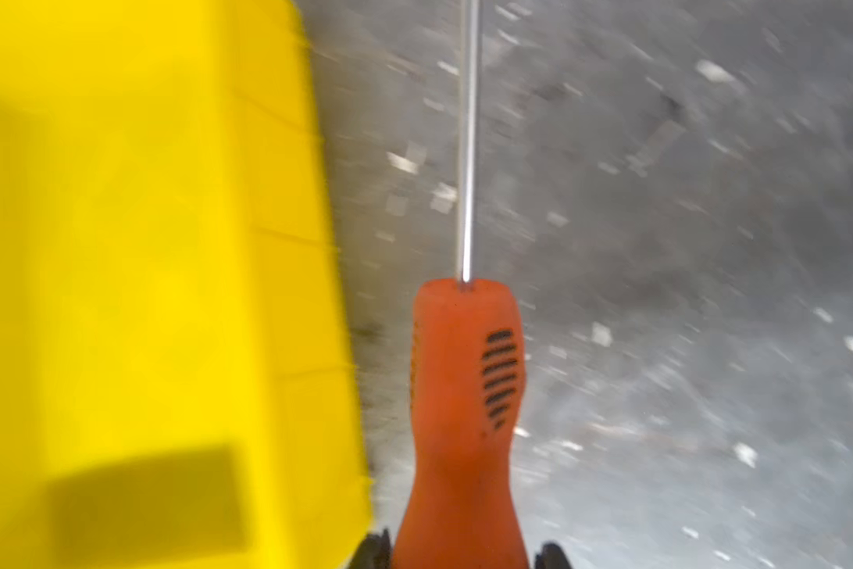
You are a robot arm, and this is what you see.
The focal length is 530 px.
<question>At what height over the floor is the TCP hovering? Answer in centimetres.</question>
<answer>About 11.2 centimetres</answer>
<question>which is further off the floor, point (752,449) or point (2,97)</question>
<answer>Point (2,97)</answer>
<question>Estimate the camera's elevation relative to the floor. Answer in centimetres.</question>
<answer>About 20.9 centimetres</answer>
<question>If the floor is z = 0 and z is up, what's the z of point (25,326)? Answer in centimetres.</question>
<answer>About 1.7 centimetres</answer>
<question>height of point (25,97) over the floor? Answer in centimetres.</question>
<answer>About 2.1 centimetres</answer>
